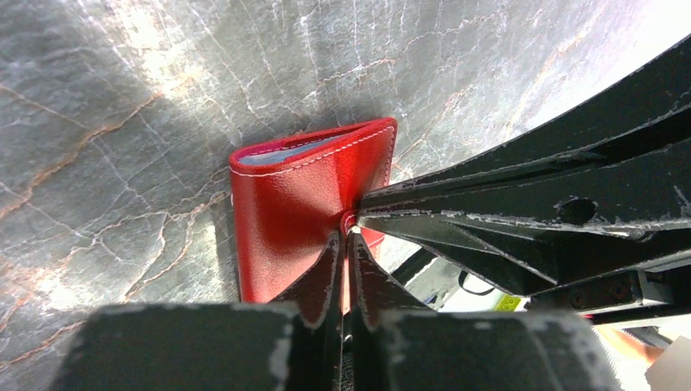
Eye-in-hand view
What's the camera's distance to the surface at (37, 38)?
About 7.0 cm
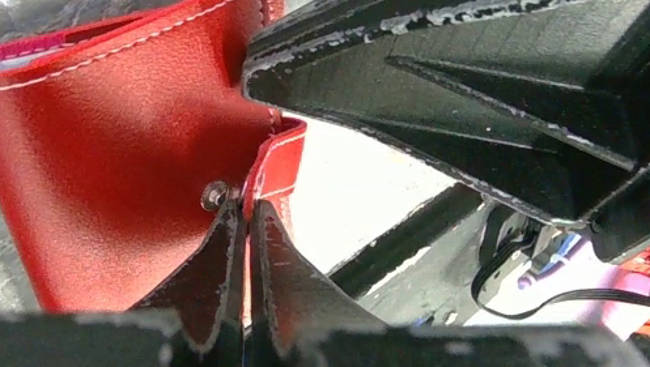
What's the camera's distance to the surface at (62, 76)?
About 10.0 cm
